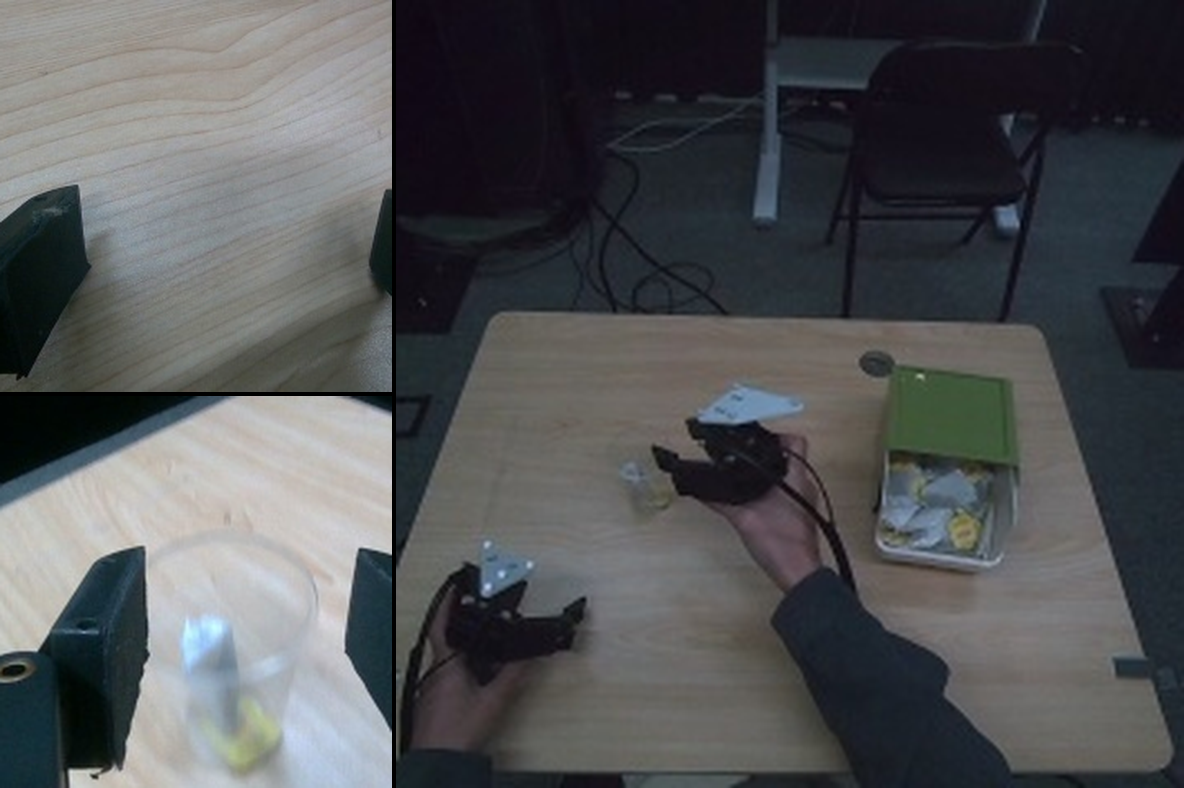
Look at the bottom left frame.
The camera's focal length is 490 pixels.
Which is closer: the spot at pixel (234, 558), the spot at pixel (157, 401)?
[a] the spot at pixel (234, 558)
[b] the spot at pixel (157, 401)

a

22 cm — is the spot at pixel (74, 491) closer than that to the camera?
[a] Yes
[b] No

b

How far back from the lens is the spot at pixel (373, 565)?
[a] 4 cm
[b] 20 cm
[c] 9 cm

c

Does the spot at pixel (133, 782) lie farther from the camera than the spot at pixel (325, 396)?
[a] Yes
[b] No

b

